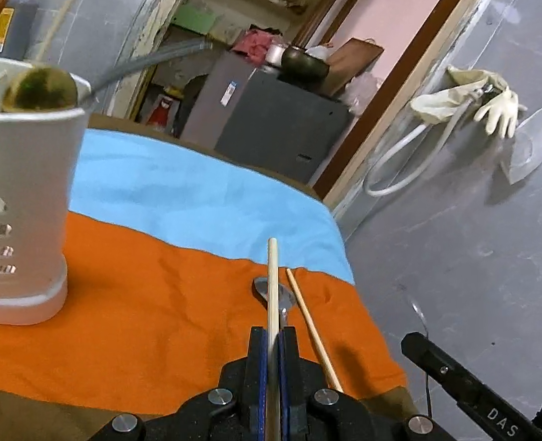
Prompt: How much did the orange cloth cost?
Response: Can't tell from the photo.

Prompt: In terms of distance to the camera, which is greater: the blue cloth at <193, 191> or the spot at <268, 121>?
Response: the spot at <268, 121>

Prompt: What's the depth to the wooden chopstick at <272, 291>? Roughly is fine. Say it as you would aloud.
Response: thirteen centimetres

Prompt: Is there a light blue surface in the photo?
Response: Yes, there is a light blue surface beyond the orange one.

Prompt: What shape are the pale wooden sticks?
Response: They are long, thin and straight.

Prompt: What's the depth to the orange cloth at <148, 321>? Roughly is fine. Say it as you would aloud.
Response: eighteen centimetres

Prompt: Tell me which of the surface at <324, 121> and the grey floor at <492, 246> is more distant from the lens.
Response: the surface at <324, 121>

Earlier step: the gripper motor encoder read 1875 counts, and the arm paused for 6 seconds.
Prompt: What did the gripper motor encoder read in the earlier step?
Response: The gripper motor encoder read 1875 counts.

